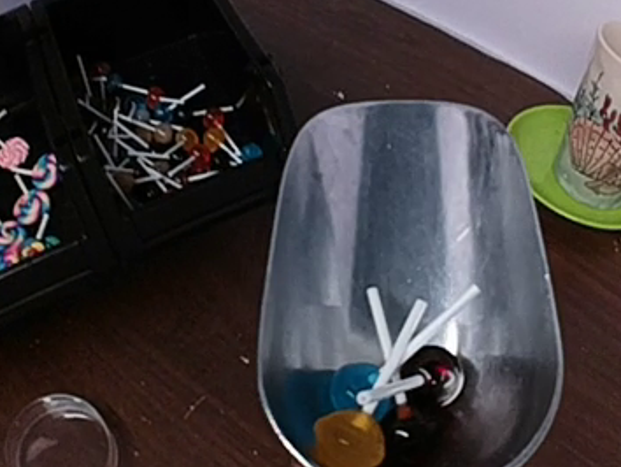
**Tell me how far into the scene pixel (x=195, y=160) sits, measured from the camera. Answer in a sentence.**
I'd estimate 0.375 meters.

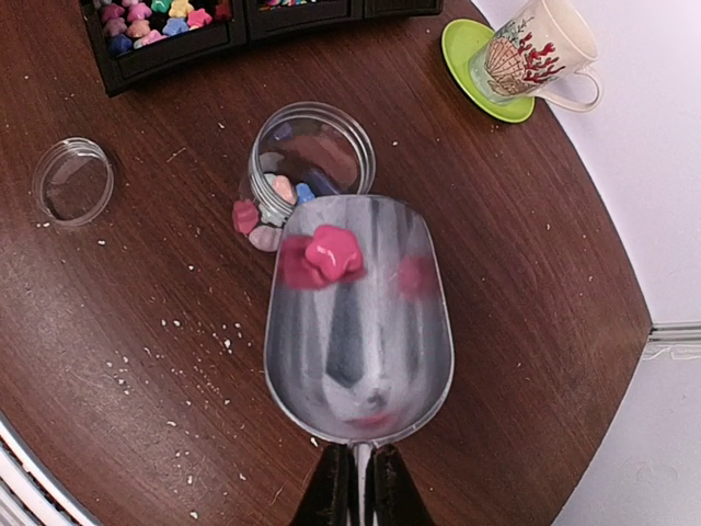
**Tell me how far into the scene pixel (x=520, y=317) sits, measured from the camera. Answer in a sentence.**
I'd estimate 0.377 meters.

